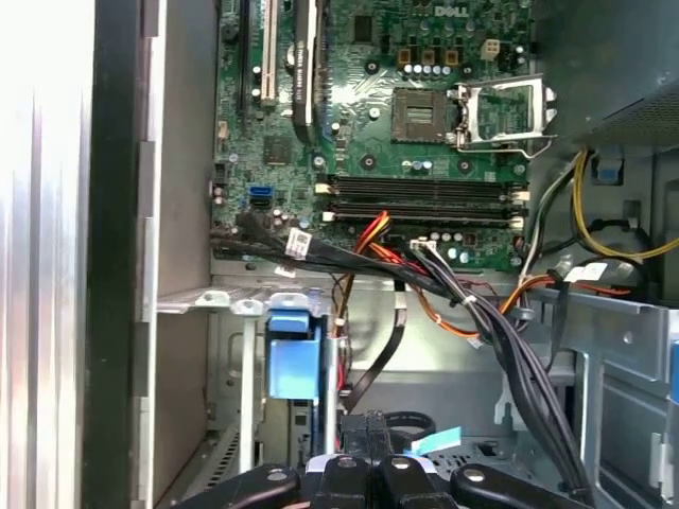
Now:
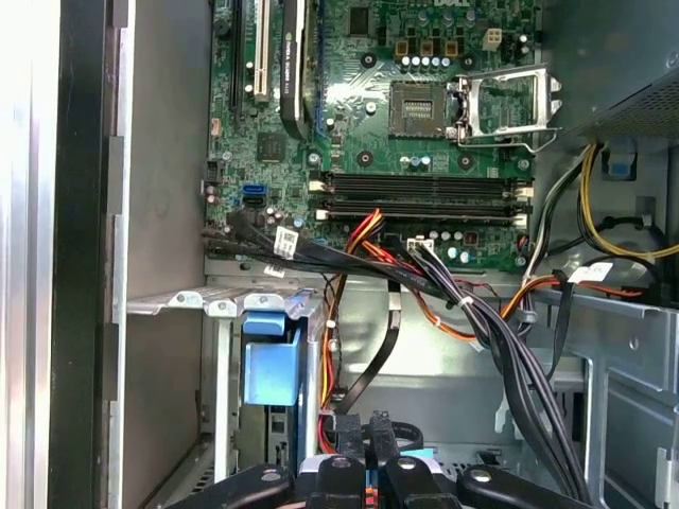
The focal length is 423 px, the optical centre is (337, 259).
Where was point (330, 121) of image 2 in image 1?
[335, 125]
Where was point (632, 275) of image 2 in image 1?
[620, 274]
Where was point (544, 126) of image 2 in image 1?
[540, 134]
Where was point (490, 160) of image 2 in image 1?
[488, 165]
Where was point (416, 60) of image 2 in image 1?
[418, 68]
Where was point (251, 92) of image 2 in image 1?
[258, 96]
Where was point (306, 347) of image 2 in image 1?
[326, 343]
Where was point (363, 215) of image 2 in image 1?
[369, 217]
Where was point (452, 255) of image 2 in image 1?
[452, 255]
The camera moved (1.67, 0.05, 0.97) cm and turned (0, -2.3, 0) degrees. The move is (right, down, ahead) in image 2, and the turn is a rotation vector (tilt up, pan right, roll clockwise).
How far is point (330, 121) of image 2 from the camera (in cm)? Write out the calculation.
Same point in image 1: (335, 125)
Lens distortion: small
With the camera's turn undone = (335, 125) rotated by (0, 2.3, 0) degrees = (352, 125)
Shift in x = 352 - 330 = 22 px
Pixels from centre = 352 - 337 = 15 px
Depth = (focal length × move right - pixels from centre × move ahead) / shift = (423 × 1.67 - 15 × 0.97) / 22 = (706.41 - 14.55) / 22 = 691.86 / 22 = 31.4 cm
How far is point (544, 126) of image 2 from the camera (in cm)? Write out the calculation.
Same point in image 1: (540, 134)
Lens distortion: small
With the camera's turn undone = (540, 134) rotated by (0, 2.3, 0) degrees = (561, 131)
Shift in x = 561 - 544 = 17 px
Pixels from centre = 561 - 337 = 224 px
Depth = (focal length × move right - pixels from centre × move ahead) / shift = (423 × 1.67 - 224 × 0.97) / 17 = (706.41 - 217.28) / 17 = 489.13 / 17 = 28.8 cm
